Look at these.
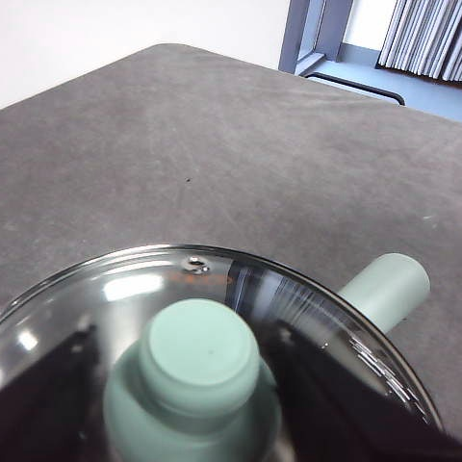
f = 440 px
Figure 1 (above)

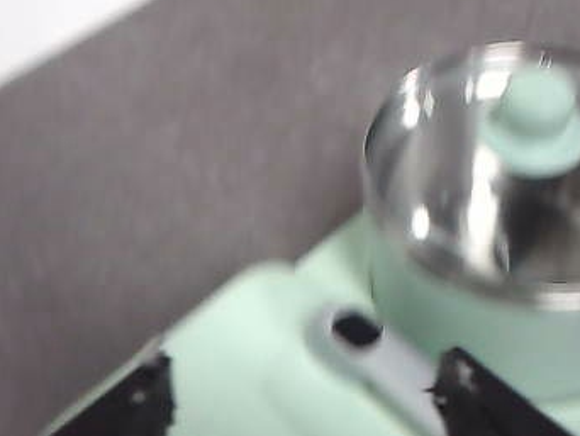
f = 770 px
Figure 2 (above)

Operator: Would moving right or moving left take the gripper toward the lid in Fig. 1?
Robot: left
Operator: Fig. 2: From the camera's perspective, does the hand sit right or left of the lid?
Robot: left
